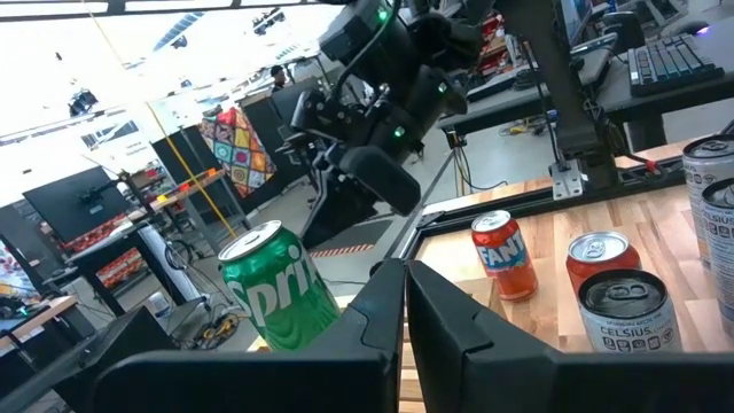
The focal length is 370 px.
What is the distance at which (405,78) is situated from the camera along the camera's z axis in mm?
332

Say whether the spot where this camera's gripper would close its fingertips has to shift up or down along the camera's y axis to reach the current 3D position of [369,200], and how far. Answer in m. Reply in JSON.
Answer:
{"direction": "up", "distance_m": 0.028}

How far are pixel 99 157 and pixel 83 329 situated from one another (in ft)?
10.80

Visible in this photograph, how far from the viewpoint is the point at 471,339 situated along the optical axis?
6.1 centimetres

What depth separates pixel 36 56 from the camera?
4.29 metres

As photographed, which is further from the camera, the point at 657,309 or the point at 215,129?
the point at 215,129

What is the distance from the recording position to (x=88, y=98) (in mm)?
4682

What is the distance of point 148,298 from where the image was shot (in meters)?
3.34

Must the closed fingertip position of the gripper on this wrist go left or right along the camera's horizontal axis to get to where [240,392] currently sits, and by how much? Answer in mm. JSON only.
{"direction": "left", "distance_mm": 23}

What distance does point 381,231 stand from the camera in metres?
3.30

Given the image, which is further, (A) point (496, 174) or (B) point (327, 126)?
(A) point (496, 174)

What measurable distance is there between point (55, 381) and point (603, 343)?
8.087 feet

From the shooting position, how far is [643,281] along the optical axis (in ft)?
0.86

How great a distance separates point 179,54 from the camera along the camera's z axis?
511.6 centimetres

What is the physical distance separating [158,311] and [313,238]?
11.547 feet

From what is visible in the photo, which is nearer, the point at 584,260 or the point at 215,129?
the point at 584,260

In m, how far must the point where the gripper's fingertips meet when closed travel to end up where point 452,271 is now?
0.58

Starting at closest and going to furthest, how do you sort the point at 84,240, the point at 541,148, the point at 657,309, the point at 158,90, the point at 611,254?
the point at 657,309 < the point at 611,254 < the point at 84,240 < the point at 541,148 < the point at 158,90

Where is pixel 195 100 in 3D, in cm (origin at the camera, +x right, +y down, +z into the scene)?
(-253.2, -158.7, 535.5)

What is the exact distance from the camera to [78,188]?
107.55 inches

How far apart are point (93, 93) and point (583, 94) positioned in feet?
19.06

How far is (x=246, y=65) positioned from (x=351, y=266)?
155.79 inches

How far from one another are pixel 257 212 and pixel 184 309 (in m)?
2.48

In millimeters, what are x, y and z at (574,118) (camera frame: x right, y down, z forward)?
(335, -150, 606)

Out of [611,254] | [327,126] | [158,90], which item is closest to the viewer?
[327,126]

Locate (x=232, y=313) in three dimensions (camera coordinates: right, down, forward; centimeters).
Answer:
(-111.3, 83.7, 298.6)

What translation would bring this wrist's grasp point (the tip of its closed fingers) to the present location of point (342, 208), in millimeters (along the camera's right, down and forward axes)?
(-35, -21, 224)
